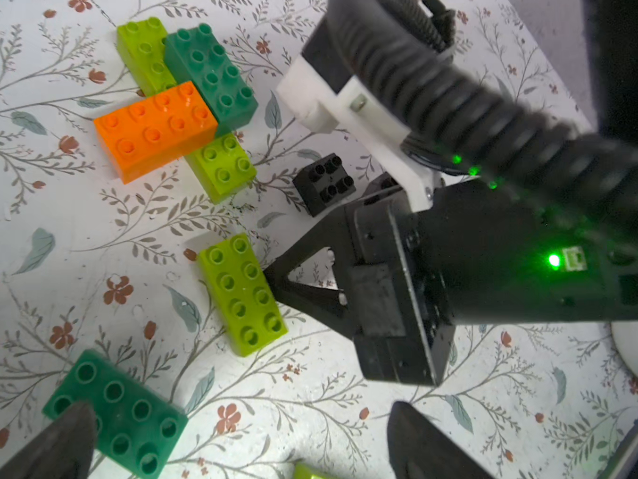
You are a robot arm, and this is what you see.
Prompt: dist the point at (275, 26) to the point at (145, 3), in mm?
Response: 109mm

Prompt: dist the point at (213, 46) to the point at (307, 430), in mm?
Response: 233mm

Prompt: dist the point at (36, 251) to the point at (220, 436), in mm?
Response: 145mm

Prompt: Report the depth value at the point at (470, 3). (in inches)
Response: 17in

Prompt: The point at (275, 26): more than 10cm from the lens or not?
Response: Yes

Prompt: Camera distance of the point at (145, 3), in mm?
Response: 222mm

